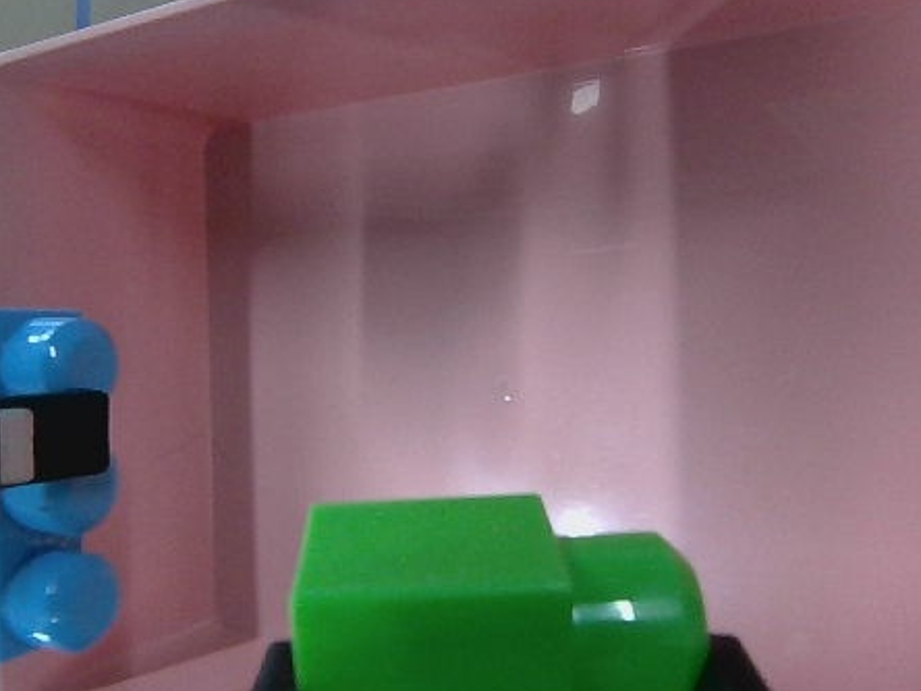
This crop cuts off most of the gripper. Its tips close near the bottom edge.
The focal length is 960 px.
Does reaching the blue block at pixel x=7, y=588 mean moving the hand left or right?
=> left
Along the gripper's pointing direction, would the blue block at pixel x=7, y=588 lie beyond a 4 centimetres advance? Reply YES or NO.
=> YES
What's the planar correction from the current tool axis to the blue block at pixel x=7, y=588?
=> left 12.5 centimetres / down 2.0 centimetres
